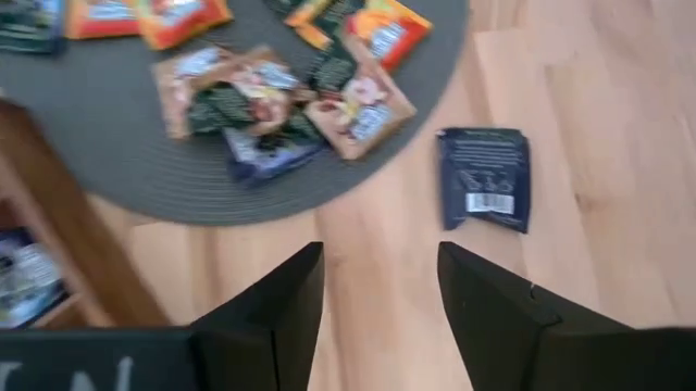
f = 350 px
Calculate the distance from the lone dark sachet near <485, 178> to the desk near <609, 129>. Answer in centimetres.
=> roughly 10.7 centimeters
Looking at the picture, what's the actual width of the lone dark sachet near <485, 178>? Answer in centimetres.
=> roughly 6.1 centimeters
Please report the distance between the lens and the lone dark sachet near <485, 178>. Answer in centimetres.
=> roughly 23.5 centimeters
